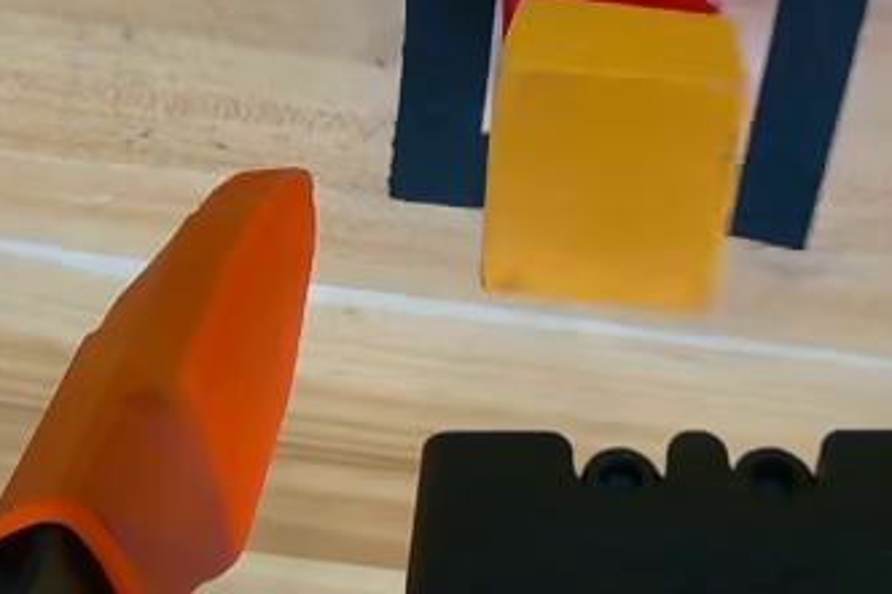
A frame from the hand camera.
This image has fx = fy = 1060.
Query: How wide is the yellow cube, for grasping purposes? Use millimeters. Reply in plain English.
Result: I'd say 38 mm.
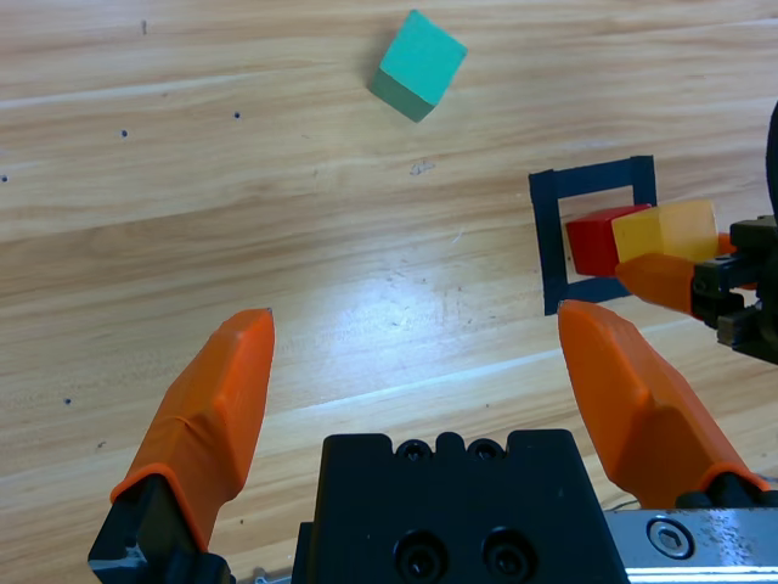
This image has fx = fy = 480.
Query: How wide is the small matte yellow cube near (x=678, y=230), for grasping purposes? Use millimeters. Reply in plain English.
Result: I'd say 30 mm.
